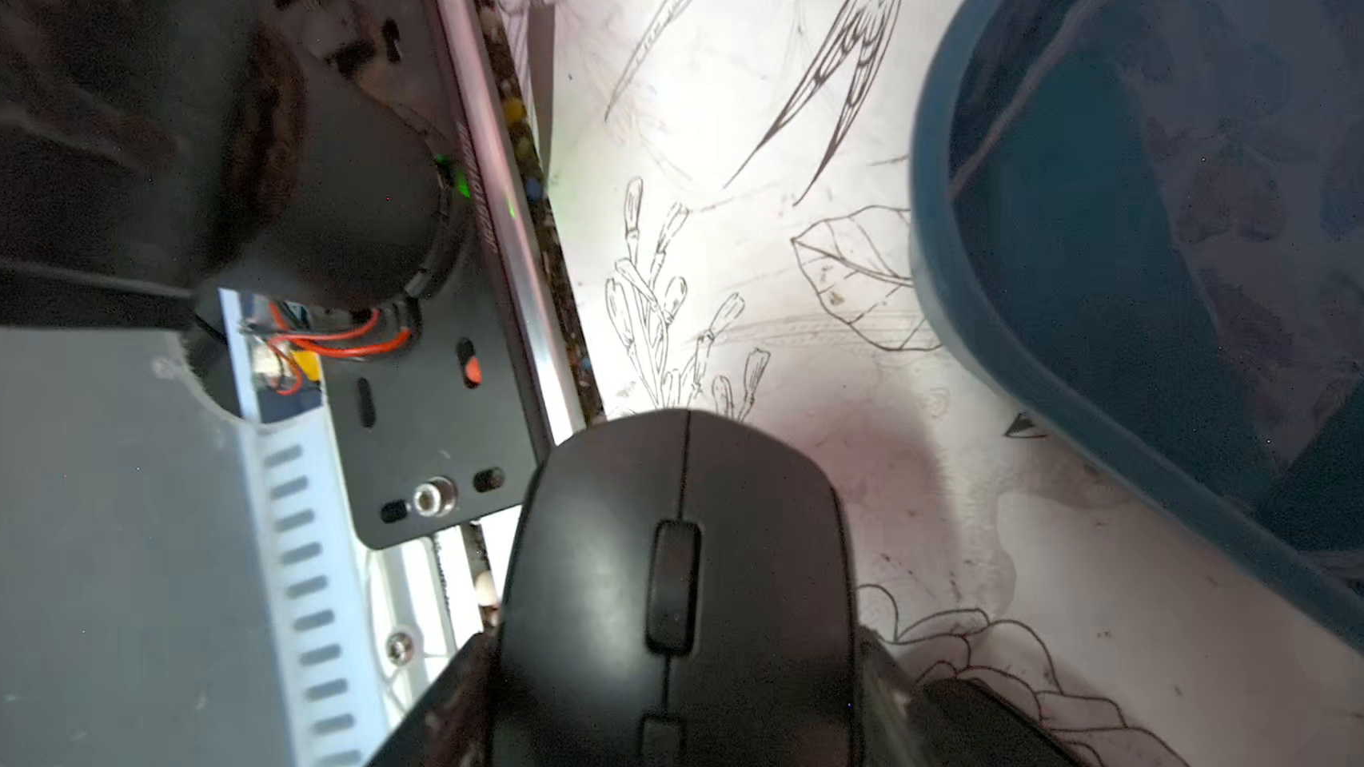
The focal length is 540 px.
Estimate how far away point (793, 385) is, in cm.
16.0
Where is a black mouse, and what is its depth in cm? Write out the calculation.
Position in the image: (672, 549)
Edges: (502, 627), (855, 627)
Size in the image = 855 - 502 = 353 px
True size ~ 5.2 cm
Depth = focal length * true size / size in the image = 540 * 5.2 / 353 = 8.0 cm
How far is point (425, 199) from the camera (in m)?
0.16
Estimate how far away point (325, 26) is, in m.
0.19
